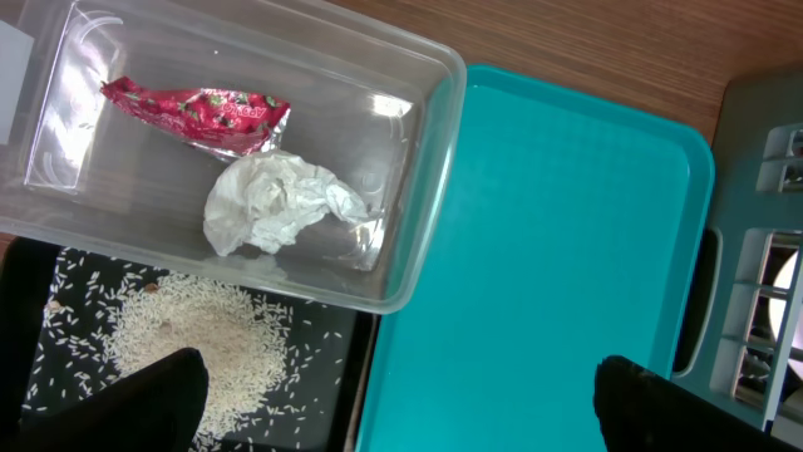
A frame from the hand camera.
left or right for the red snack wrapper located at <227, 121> Left
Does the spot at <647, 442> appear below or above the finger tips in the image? Below
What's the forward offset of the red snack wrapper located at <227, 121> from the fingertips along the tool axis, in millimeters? Approx. 260 millimeters
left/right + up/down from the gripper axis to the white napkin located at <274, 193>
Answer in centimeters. Left 10.2 centimeters, then down 4.6 centimeters
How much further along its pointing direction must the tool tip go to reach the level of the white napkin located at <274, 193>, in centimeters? Approx. 23.1 centimeters
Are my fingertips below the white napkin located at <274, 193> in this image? Yes
